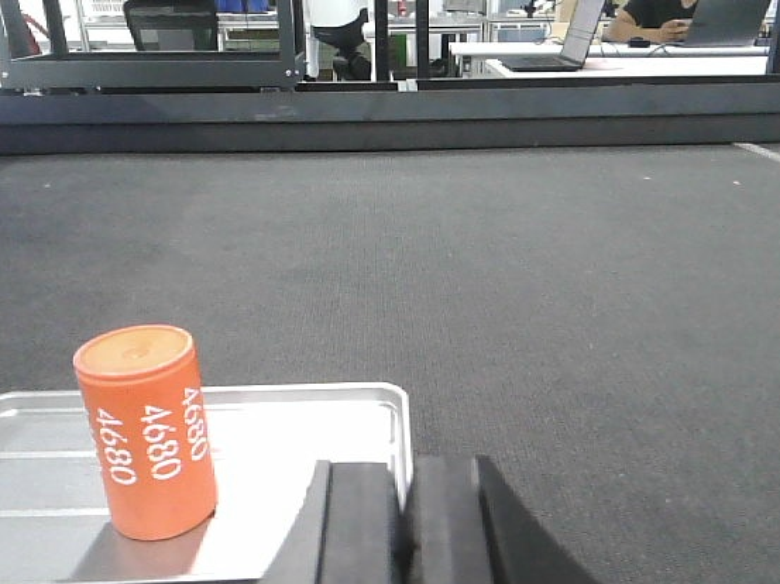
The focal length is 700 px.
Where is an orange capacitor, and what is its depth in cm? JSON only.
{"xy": [145, 430], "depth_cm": 27.4}
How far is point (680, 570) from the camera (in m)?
0.280
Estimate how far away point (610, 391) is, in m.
0.404
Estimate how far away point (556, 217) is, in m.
0.706
